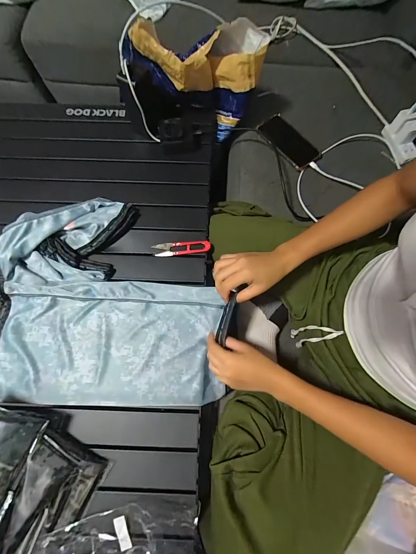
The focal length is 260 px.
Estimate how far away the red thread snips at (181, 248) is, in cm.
53.2
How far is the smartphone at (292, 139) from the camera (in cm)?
65.0
